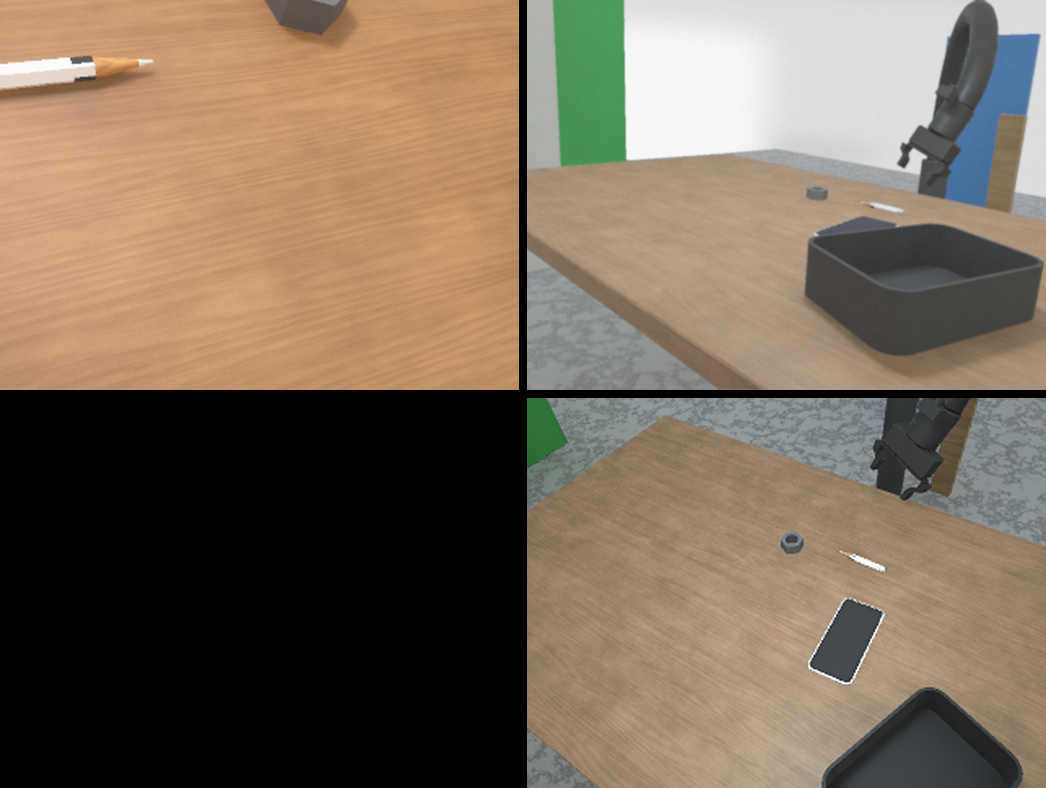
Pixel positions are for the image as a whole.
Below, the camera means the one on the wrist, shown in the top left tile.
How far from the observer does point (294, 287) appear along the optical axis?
0.237 m

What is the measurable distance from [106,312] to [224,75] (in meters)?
0.124

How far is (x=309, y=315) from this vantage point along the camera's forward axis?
9.16 inches

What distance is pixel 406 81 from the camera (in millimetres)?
307

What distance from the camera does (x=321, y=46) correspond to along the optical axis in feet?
0.997

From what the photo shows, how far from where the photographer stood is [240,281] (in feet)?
0.764

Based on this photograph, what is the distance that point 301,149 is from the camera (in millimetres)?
270

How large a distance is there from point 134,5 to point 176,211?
10.9 centimetres

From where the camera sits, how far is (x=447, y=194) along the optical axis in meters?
0.279

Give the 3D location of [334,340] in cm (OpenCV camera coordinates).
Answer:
(3.0, 5.8, 23.0)

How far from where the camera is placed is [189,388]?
0.209 m

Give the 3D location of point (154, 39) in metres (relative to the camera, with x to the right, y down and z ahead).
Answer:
(-0.048, -0.072, 0.280)

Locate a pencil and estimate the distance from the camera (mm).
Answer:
[13, 75], 242 mm
